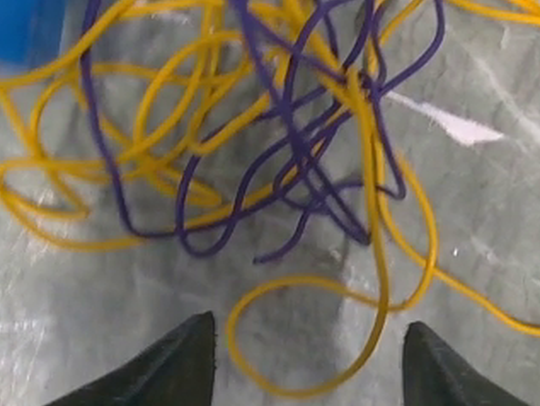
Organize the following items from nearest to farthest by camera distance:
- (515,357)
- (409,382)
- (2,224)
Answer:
1. (409,382)
2. (2,224)
3. (515,357)

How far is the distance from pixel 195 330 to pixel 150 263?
0.146 ft

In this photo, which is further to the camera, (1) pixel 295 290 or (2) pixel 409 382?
(1) pixel 295 290

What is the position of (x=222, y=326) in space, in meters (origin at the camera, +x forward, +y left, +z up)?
(0.180, 0.013, -0.034)

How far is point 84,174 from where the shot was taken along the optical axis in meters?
0.172

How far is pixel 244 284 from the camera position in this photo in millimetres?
180

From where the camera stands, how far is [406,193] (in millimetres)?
183

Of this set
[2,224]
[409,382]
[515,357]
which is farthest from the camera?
[515,357]

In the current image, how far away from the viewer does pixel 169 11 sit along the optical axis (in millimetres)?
172

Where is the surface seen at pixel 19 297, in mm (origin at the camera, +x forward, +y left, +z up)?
(173, 63, -24)

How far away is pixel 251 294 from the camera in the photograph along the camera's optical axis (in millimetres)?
180

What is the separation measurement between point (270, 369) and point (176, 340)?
6.1 centimetres

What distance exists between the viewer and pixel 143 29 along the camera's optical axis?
172mm

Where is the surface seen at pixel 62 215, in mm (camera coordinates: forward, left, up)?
(172, 51, -4)

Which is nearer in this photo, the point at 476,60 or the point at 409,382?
the point at 409,382

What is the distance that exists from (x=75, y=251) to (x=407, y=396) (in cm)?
9.1

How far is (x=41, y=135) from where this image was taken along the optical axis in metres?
0.171

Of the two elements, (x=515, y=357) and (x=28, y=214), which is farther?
(x=515, y=357)

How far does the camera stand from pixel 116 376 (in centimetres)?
10.8

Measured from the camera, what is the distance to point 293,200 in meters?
0.180

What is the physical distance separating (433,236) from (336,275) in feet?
0.096

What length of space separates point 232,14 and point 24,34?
0.068 meters

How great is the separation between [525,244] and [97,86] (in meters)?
0.125
